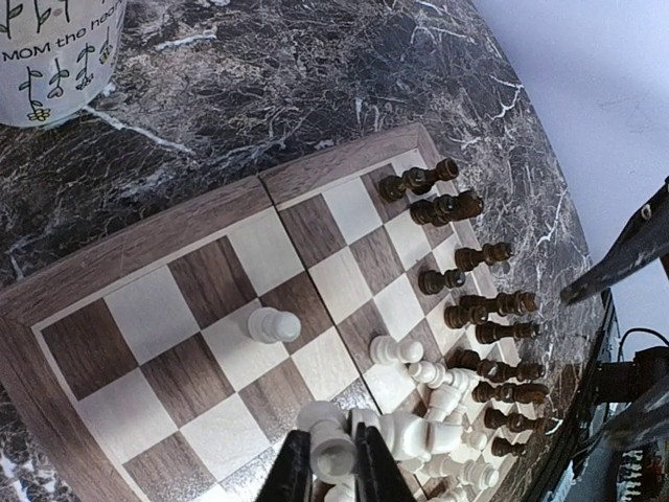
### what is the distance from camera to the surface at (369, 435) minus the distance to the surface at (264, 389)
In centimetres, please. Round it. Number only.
-7

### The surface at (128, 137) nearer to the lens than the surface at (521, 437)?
yep

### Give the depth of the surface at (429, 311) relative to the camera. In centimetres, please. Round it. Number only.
21

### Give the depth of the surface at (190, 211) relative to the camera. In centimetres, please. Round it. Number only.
15

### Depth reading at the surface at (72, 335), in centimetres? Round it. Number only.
11

